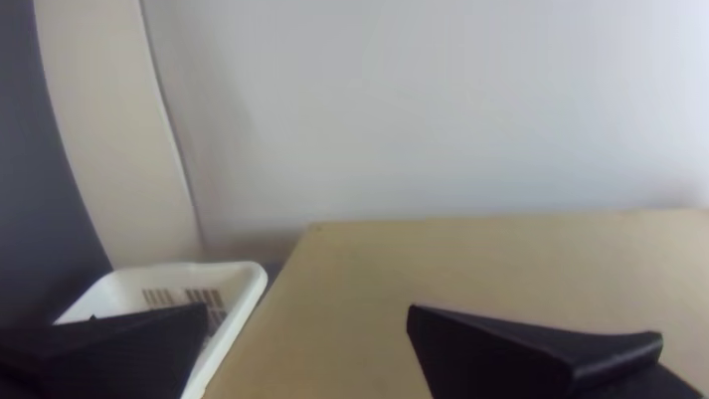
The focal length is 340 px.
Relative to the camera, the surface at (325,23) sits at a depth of 566 millimetres.
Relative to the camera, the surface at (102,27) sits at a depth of 649 millimetres.
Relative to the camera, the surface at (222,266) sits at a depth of 495 millimetres.
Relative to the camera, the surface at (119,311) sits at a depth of 548 millimetres.
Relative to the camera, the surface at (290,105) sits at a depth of 647 millimetres.
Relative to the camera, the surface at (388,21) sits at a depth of 546 millimetres.
